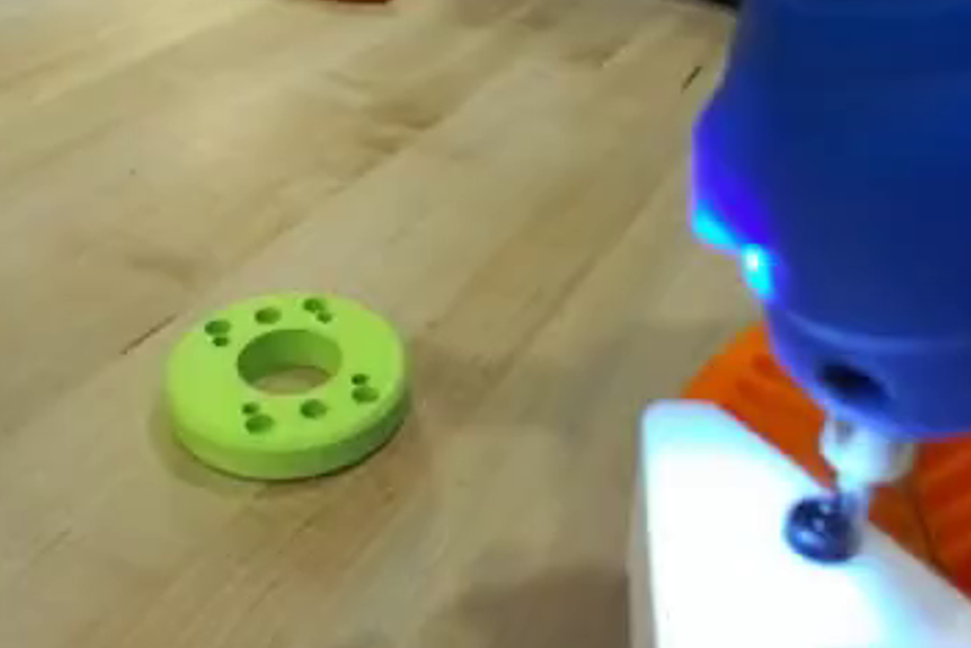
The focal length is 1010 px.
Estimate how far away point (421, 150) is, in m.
0.56
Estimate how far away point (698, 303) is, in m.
0.48
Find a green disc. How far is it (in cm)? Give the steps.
Pixel: (275, 433)
Edges: (167, 386), (405, 386)
Apparent span = 405 − 167 = 238 px
True span ≈ 8.5 cm
Depth = focal length × true span ÷ apparent span = 1010 × 8.5 ÷ 238 = 36.1 cm
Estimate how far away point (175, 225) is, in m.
0.48
